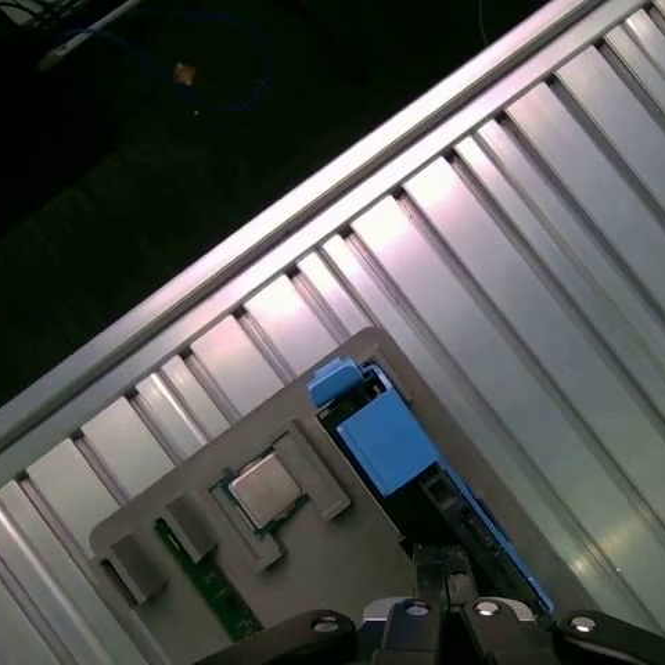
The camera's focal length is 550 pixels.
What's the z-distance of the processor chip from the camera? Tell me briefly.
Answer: 301 mm or so.
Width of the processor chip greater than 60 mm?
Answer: Nope.
